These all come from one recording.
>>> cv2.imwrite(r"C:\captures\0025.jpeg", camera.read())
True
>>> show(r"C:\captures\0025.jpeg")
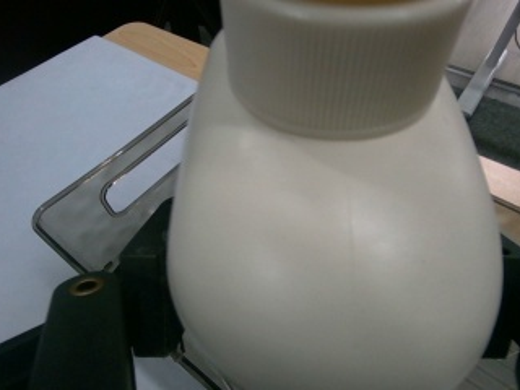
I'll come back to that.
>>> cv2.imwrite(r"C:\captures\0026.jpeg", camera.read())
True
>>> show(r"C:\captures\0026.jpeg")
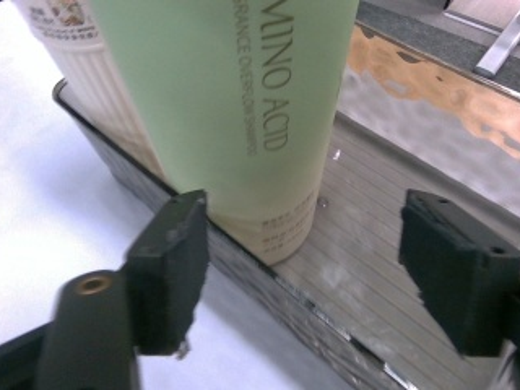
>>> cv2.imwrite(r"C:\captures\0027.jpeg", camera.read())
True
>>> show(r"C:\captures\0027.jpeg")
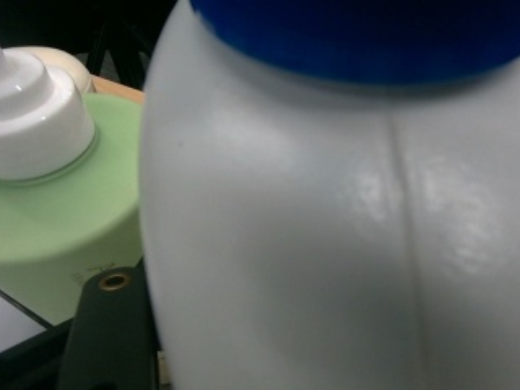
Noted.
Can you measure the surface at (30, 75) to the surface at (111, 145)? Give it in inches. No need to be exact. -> 1
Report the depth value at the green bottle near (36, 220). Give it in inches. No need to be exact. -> 4
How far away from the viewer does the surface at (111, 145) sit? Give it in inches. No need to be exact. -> 5
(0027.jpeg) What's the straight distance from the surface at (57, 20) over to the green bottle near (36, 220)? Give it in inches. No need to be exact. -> 61
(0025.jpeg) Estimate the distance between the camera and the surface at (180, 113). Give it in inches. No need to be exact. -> 9
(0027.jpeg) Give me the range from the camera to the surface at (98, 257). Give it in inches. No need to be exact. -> 4
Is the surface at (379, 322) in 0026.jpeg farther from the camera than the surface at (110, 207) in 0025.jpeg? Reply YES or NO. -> NO
